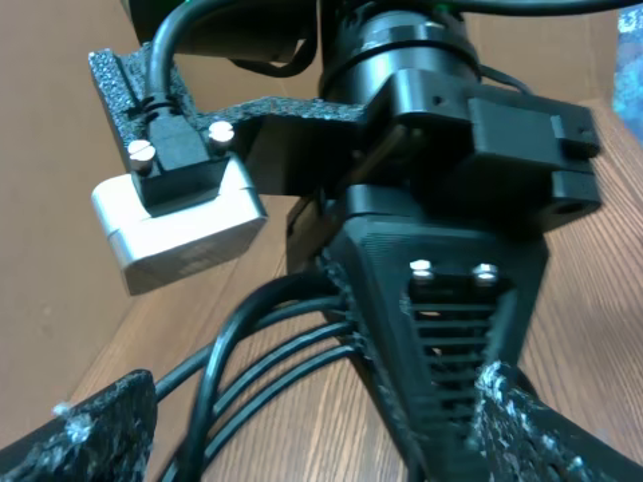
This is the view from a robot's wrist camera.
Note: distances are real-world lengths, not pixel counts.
What's the distance between the spot at 580,422 and the spot at 212,307? Tell me briefly.
Estimated: 48.9cm.
Give me the depth of the spot at 505,71. Answer in a sentence.
The depth is 79.1cm.
Using depth, how far is the spot at 36,449 from the spot at 529,193? Tell me briefly.
Estimated: 12.6cm.
Which of the spot at 529,193 or the spot at 580,422 is the shorter distance from the camera? Answer in a sentence.
That would be the spot at 529,193.
How far from the camera would you say the spot at 24,288 is? Tell me briefly.
Around 56.9cm.
Work out how far the spot at 201,106 is from the spot at 505,71. Answer in a sentence.
I get 62.4cm.
Tell me: the spot at 201,106 or the spot at 212,307, which is nearer the camera? Answer in a sentence.
The spot at 212,307 is in front.
how far away is the spot at 36,449 from the camera in this shot
Answer in a sentence.
It's roughly 6.0cm from the lens.
